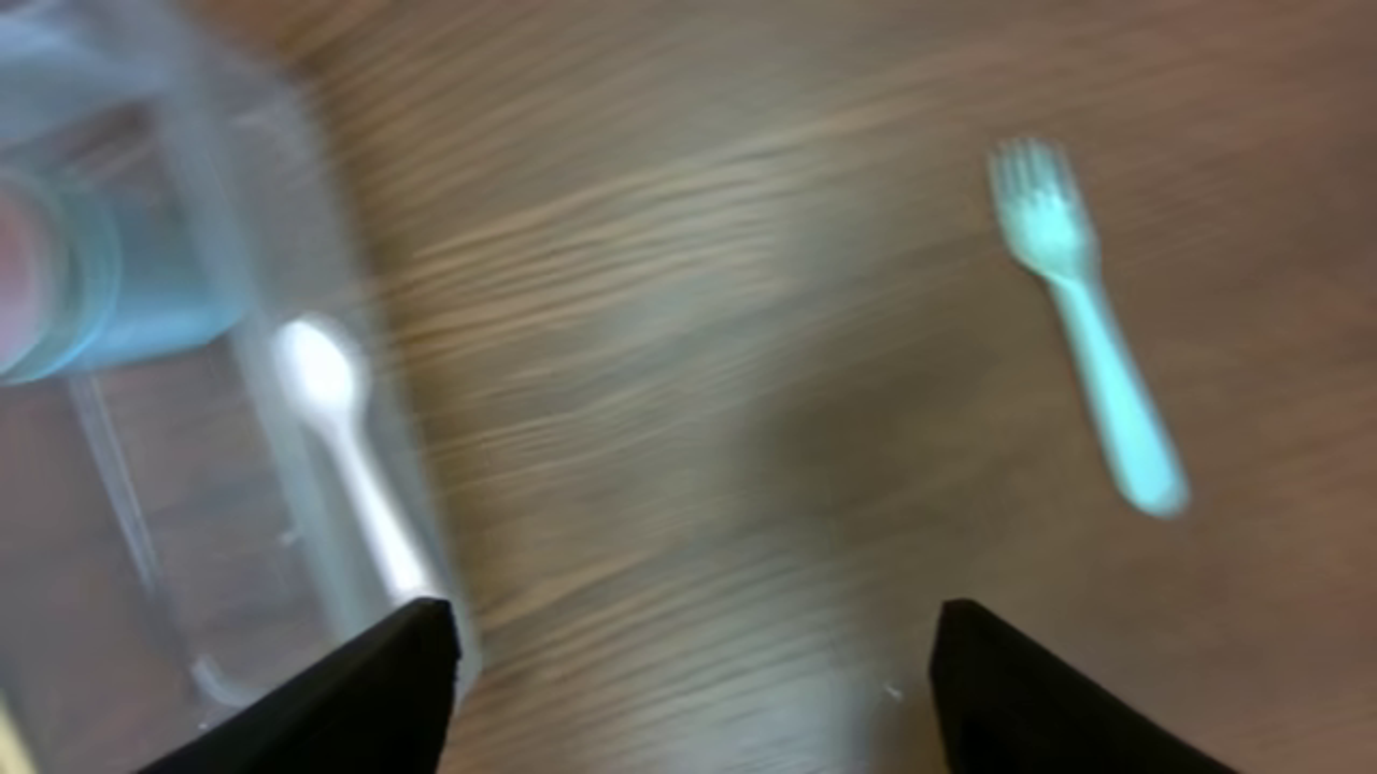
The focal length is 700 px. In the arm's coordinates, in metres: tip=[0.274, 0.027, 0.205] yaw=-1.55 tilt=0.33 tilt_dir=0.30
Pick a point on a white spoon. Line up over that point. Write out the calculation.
White spoon: pixel (323, 366)
Going straight down, the gripper lands at: (729, 409)
Offset right in the picture ≈ -0.191 m
Offset up in the picture ≈ 0.016 m
Picture right, in the arm's axes = (cos(yaw), sin(yaw)) = (cos(-1.55), sin(-1.55)) = (0.021, -1.000)
Picture up, in the arm's axes = (-sin(yaw), cos(yaw)) = (1.000, 0.021)
Move = offset right × picture right + offset up × picture up = -0.191 × (0.021, -1.000) + 0.016 × (1.000, 0.021) = (0.012, 0.191) m
Target = tip + move = (0.274, 0.027) + (0.012, 0.191) = (0.286, 0.218) m
Distance to move = √(0.012² + 0.191²) = 0.191 m
Lined up to begin with (within 0.02 m)? 0.191 ≥ 0.02, so no
